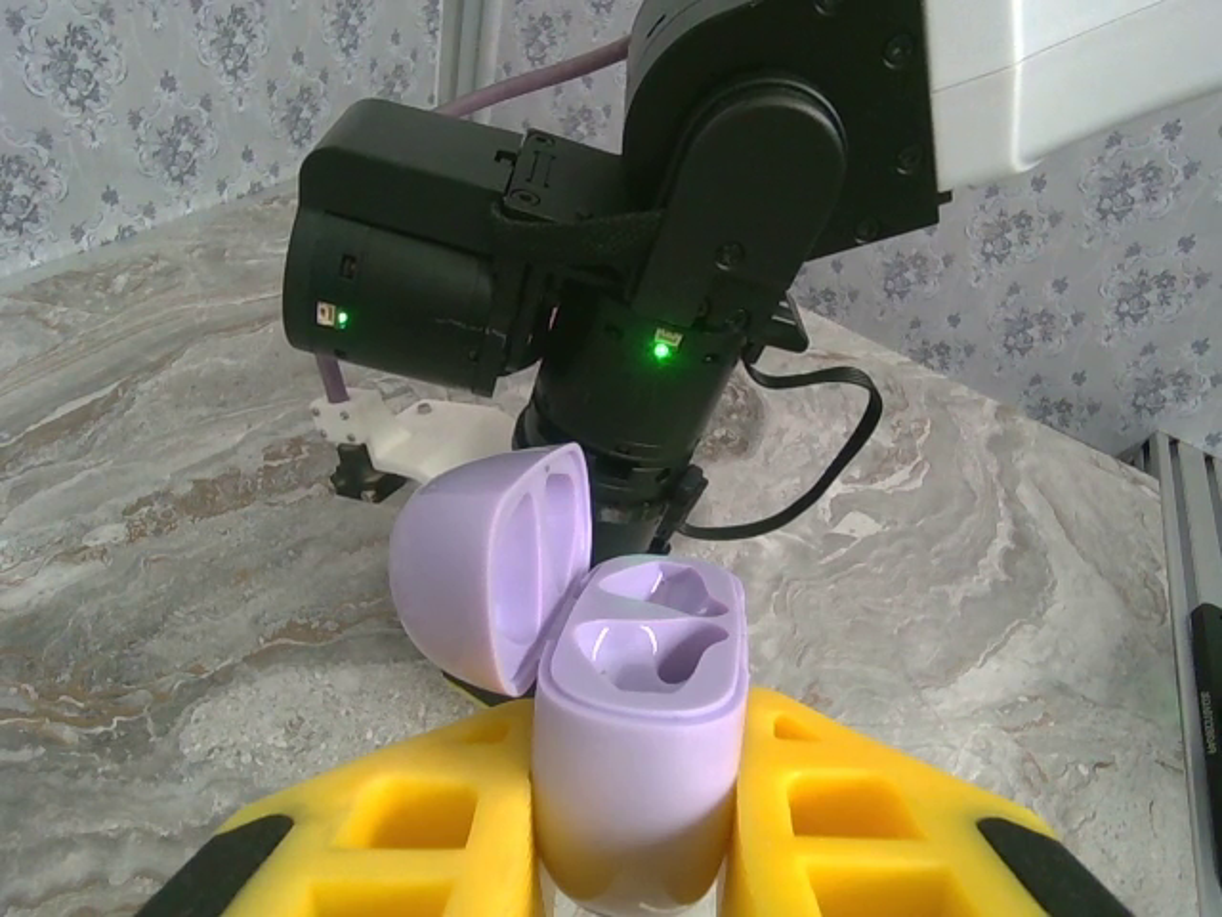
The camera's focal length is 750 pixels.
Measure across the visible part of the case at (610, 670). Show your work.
True span ~ 4.4 cm
Endpoints: (485, 458), (721, 858)
Span in the image = sqrt((721 - 485)**2 + (858 - 458)**2) = 464 px
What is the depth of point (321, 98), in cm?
62.8
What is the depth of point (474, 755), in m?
0.071
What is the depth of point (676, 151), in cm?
15.1
